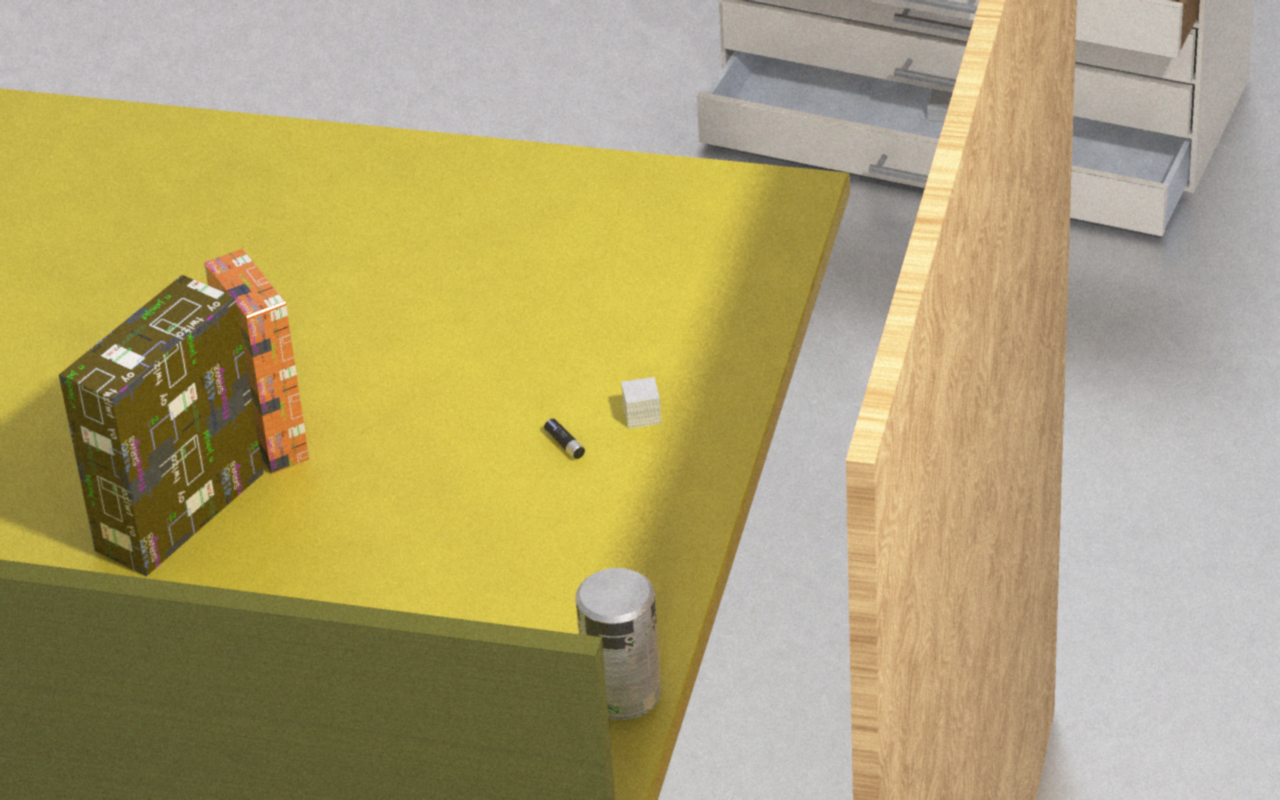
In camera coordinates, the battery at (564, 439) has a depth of 3.29 m.
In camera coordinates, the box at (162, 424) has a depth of 3.14 m.
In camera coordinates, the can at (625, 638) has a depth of 2.96 m.
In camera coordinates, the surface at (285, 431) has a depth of 3.27 m.
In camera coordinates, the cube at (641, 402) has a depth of 3.30 m.
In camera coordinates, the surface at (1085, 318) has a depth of 4.57 m.
